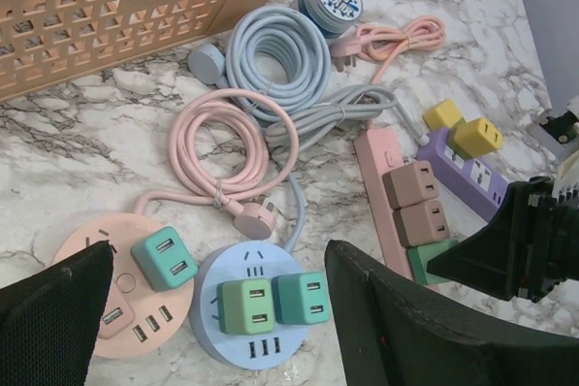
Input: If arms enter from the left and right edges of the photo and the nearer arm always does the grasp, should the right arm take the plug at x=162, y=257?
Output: no
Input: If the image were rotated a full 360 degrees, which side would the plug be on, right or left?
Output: left
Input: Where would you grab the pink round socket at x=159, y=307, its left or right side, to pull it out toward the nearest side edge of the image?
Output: left
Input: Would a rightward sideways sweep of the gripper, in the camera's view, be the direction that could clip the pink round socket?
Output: no
